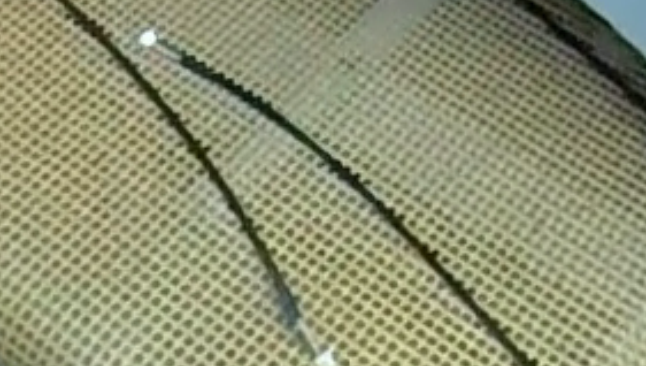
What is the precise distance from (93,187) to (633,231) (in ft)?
0.70

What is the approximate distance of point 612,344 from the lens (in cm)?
47.7

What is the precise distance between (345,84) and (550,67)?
89 mm

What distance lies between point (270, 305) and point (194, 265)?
3.4 cm

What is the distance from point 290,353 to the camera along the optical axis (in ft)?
1.54

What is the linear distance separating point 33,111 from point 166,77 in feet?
0.18

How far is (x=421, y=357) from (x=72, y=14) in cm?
21.1

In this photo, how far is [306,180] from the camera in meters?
0.51

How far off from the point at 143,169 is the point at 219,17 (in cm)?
8.1

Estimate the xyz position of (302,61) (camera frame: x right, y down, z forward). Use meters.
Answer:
(-0.009, -0.051, 0.544)

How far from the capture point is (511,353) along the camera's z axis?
0.47 metres

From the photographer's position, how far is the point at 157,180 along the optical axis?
20.09 inches

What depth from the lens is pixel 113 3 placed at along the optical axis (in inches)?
21.81

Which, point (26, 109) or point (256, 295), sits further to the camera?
point (26, 109)

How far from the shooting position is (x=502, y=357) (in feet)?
1.54

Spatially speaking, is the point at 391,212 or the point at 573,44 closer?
the point at 391,212

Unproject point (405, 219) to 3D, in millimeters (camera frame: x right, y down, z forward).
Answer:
(33, 14, 509)

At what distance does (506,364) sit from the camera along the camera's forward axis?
468mm

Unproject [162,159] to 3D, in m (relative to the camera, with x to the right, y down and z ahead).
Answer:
(-0.063, -0.009, 0.515)

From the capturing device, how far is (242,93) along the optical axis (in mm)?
533
